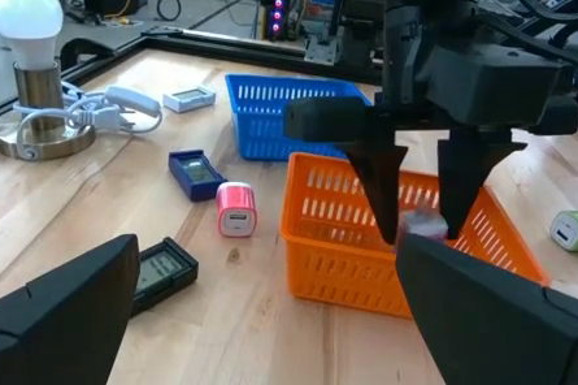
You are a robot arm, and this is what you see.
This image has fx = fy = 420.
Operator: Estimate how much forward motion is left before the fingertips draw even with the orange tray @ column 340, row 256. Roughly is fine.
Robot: Roughly 11 centimetres.
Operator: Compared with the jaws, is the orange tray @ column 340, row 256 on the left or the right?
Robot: Right.
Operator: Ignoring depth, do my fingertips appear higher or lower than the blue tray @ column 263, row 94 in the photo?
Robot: Lower.
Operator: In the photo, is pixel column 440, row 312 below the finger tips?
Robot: Yes.
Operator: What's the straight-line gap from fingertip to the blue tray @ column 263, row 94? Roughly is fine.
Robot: Roughly 41 centimetres.
